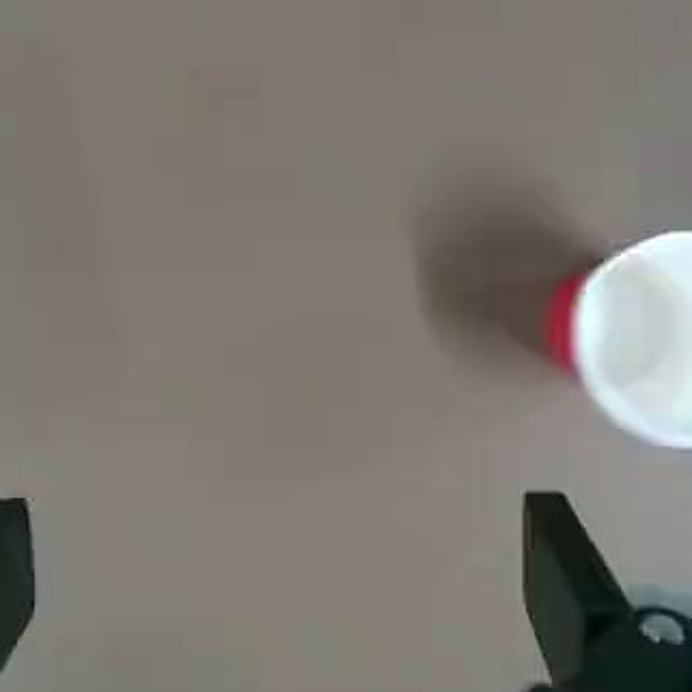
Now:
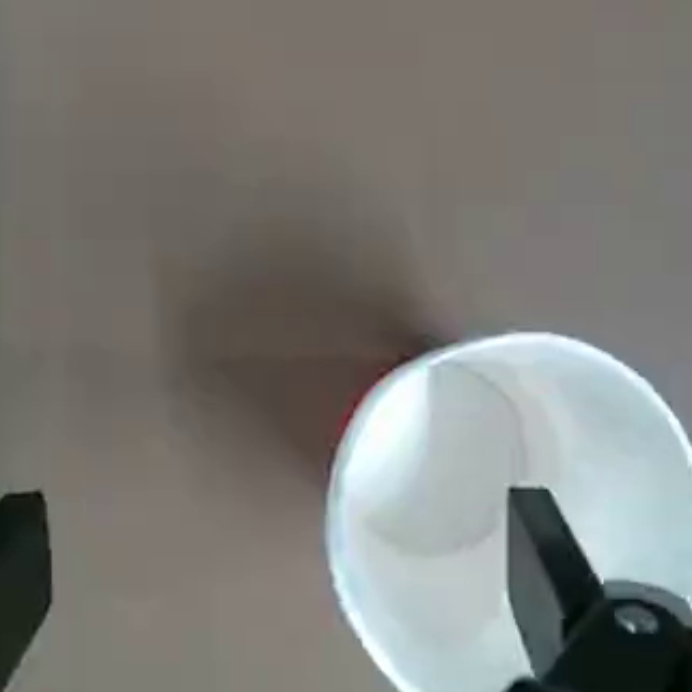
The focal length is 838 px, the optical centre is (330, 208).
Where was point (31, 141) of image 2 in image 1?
[315, 177]
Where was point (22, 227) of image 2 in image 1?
[321, 231]
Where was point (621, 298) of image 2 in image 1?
out of view
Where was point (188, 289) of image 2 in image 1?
[430, 251]
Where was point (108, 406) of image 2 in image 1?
[396, 330]
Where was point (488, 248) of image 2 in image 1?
[612, 192]
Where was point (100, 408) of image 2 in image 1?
[391, 332]
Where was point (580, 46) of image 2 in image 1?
[649, 48]
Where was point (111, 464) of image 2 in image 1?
[405, 364]
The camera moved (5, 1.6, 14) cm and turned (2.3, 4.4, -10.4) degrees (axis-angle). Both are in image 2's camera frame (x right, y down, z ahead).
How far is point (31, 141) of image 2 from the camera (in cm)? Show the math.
Same point in image 1: (315, 177)
Lens distortion: small
With the camera's turn undone = (315, 177) rotated by (-2.3, -4.4, 10.4) degrees = (254, 202)
Shift in x = 254 - 31 = 223 px
Pixels from centre = 254 - 330 = -76 px
Depth = (focal length · move right - pixels from centre · move ahead) / shift = (838 · 5 - (-76) · 14) / 223 = (4190 - (-1064)) / 223 = 5254 / 223 = 23.6 cm
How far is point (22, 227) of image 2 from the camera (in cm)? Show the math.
Same point in image 1: (321, 231)
Lens distortion: small
With the camera's turn undone = (321, 231) rotated by (-2.3, -4.4, 10.4) degrees = (250, 257)
Shift in x = 250 - 22 = 228 px
Pixels from centre = 250 - 330 = -80 px
Depth = (focal length · move right - pixels from centre · move ahead) / shift = (838 · 5 - (-80) · 14) / 228 = (4190 - (-1120)) / 228 = 5310 / 228 = 23.3 cm
